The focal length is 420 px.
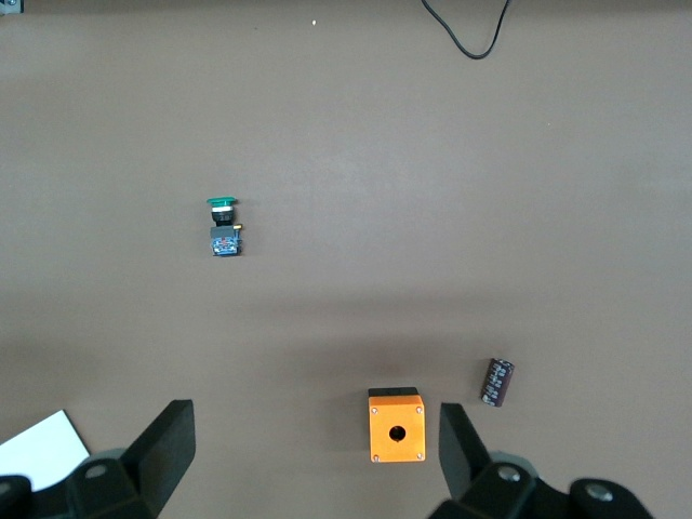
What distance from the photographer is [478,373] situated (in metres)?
0.607

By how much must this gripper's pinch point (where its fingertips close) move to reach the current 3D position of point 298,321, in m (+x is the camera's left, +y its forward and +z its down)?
(0.061, 0.440, 0.027)

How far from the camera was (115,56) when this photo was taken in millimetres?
577

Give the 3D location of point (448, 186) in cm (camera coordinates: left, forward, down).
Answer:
(-13.9, 58.6, -10.5)

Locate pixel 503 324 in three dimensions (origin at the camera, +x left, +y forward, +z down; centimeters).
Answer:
(-22.2, 60.1, 9.2)

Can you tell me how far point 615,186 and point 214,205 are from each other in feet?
1.828

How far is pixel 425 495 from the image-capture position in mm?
624

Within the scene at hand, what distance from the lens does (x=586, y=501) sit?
9.4 centimetres

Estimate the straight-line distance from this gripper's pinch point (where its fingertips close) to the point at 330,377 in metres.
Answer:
0.460

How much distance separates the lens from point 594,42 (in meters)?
0.568

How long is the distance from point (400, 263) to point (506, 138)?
22.7 cm

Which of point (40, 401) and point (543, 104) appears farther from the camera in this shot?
point (40, 401)

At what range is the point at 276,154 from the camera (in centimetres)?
58.5

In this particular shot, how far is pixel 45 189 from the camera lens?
593mm

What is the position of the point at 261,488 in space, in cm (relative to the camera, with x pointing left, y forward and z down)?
(13.2, 62.6, 34.2)

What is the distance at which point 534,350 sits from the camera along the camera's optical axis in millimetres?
604

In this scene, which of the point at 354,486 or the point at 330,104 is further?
the point at 354,486

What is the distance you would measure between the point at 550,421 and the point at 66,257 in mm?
747

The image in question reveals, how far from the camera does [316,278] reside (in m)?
0.598

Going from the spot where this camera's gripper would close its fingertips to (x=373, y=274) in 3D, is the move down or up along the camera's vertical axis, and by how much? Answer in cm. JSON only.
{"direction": "up", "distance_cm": 4.1}

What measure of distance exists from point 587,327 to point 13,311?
0.837 meters

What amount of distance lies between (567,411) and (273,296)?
0.462m

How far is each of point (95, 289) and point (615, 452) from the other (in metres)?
0.802

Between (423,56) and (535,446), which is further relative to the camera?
(535,446)

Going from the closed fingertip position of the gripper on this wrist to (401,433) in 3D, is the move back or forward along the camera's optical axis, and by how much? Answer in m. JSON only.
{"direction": "forward", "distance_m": 0.398}
